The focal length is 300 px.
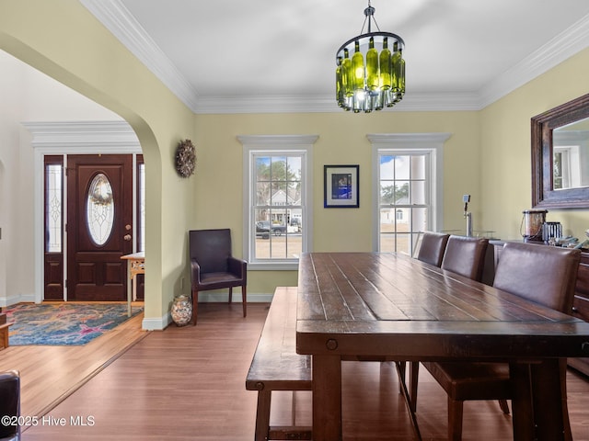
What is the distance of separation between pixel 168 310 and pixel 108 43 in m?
2.67

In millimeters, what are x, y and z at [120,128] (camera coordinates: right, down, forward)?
(-2469, -1310, 4297)

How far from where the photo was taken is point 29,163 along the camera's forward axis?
433 centimetres

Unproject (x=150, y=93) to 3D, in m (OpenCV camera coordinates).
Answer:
(-1.44, -1.27, 3.04)

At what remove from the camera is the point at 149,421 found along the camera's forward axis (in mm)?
1839

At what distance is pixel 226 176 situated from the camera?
13.8ft

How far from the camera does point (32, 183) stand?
434 centimetres

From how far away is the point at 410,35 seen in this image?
273 centimetres

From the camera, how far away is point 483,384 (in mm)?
1299

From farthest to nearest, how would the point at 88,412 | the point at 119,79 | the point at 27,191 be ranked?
the point at 27,191, the point at 119,79, the point at 88,412

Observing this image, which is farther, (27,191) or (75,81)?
(27,191)

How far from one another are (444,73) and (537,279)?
2883 mm

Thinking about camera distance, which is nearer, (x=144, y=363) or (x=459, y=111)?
(x=144, y=363)

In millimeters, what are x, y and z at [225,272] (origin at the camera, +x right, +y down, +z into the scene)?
(-894, 678, 3959)

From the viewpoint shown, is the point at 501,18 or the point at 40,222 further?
the point at 40,222

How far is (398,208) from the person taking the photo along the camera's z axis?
4285 millimetres

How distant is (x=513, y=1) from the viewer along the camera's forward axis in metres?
2.33

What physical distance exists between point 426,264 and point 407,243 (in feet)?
6.80

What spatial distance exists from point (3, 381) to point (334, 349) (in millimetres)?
1349

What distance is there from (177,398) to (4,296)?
12.4 feet

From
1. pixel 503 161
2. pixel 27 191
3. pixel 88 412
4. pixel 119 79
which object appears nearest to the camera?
pixel 88 412

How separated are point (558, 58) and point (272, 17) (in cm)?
270

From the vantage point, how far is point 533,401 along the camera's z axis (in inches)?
43.0
